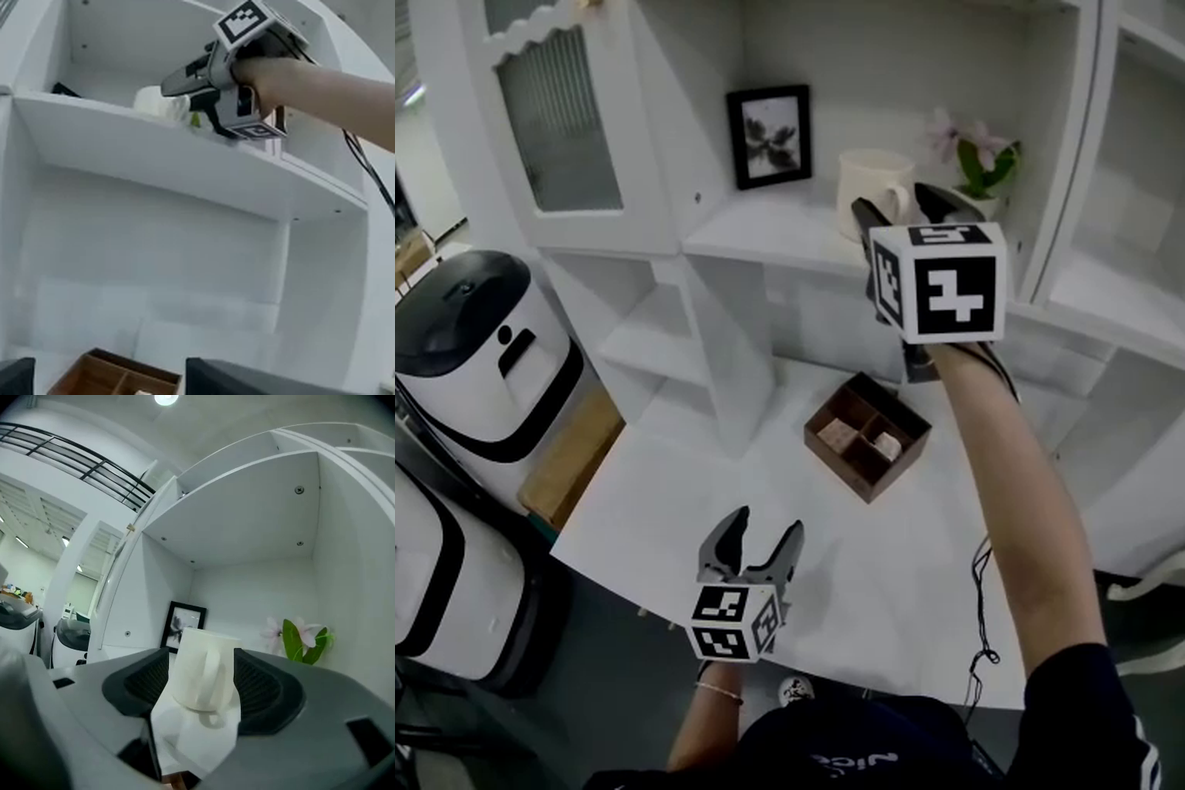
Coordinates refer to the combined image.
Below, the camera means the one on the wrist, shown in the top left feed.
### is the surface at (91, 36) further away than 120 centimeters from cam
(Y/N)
N

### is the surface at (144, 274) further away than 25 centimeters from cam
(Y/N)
Y

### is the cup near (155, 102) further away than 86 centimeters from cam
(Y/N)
N

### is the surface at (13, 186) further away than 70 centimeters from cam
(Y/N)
N

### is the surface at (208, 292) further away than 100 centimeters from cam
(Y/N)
N

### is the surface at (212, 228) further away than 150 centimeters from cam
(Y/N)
N

